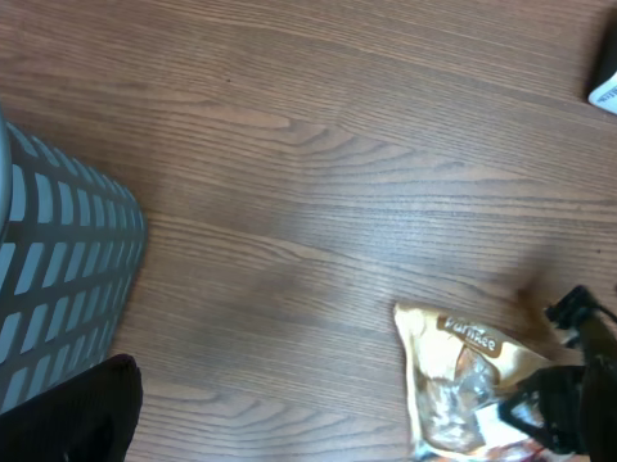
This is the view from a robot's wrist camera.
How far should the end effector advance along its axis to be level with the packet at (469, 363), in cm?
24.6
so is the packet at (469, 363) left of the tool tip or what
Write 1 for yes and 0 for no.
0
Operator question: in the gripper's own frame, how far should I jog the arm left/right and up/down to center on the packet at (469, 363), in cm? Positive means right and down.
11.4, 23.0
